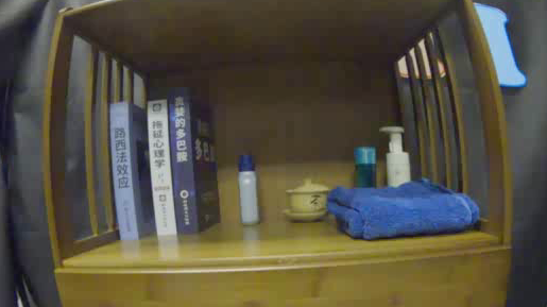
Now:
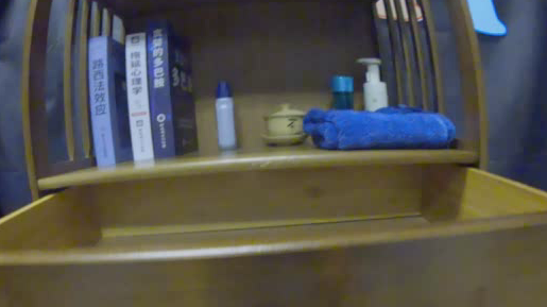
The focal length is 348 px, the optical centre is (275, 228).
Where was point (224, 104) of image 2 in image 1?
[247, 179]
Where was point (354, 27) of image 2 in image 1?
[376, 87]
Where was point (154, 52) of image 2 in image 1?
[176, 122]
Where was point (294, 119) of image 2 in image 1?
[317, 195]
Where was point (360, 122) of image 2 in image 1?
[386, 212]
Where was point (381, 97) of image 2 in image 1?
[404, 168]
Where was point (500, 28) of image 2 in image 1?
[520, 78]
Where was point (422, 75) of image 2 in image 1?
[445, 139]
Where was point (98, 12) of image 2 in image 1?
[118, 71]
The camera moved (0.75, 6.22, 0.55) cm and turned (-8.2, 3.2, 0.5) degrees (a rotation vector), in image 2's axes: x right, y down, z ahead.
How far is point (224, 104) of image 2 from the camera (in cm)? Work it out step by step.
In image 1: (247, 179)
Lens distortion: too large to triangulate
Depth ≈ 56.4 cm
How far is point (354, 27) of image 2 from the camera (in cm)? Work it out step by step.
In image 1: (376, 87)
Lens distortion: too large to triangulate
Depth ≈ 61.6 cm
